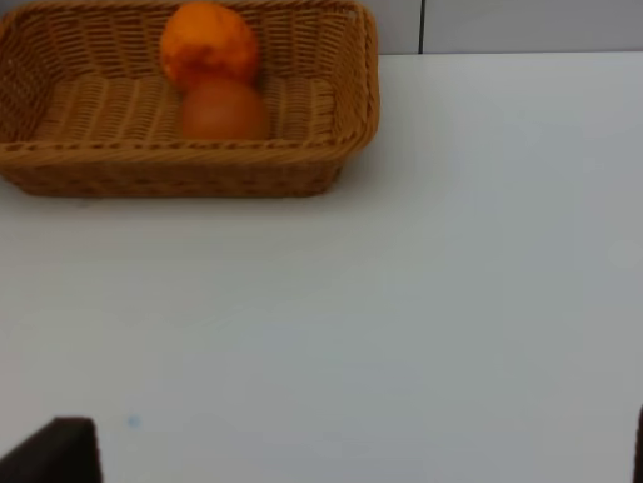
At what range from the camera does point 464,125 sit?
607 mm

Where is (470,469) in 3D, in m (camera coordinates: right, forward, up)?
(0.080, 0.400, -0.122)

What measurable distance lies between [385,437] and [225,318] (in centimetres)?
13.0

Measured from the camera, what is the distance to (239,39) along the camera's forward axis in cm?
57.8

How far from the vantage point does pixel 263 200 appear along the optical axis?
0.555 metres

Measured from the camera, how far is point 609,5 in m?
0.644

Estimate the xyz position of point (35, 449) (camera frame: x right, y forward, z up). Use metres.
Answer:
(-0.039, 0.104, -0.028)

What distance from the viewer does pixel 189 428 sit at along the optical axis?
0.425 m

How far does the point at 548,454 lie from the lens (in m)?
0.404

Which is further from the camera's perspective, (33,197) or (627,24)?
(627,24)

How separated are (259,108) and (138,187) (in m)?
0.104

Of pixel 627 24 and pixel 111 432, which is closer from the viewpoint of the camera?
pixel 111 432

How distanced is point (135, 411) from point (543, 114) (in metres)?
0.393

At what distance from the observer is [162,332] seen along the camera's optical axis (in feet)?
1.555

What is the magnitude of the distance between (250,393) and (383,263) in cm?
13.0

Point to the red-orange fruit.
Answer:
[224,111]

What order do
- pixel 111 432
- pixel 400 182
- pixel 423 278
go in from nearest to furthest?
pixel 111 432 → pixel 423 278 → pixel 400 182

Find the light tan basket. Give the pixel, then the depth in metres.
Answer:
[155, 174], 0.521 metres

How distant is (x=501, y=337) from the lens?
0.460 meters
